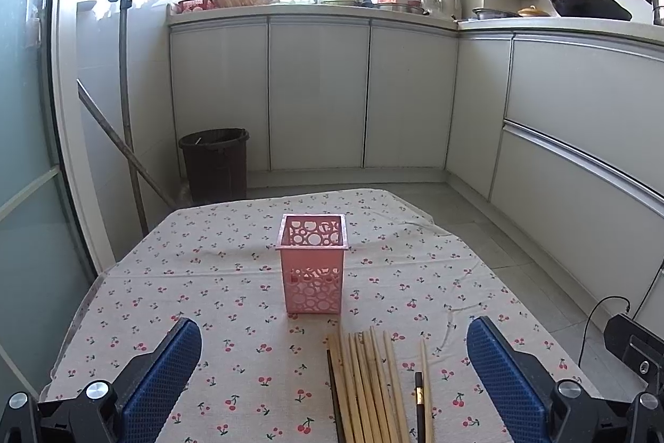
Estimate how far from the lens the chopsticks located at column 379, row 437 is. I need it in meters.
around 0.249 m
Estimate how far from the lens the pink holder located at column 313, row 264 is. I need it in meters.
around 0.362 m
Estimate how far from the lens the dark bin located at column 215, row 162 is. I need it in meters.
around 1.030 m
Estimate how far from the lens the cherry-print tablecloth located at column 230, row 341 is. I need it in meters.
around 0.349 m
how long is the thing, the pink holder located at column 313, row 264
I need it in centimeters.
around 12.5 cm
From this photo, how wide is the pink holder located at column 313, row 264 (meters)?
around 0.069 m
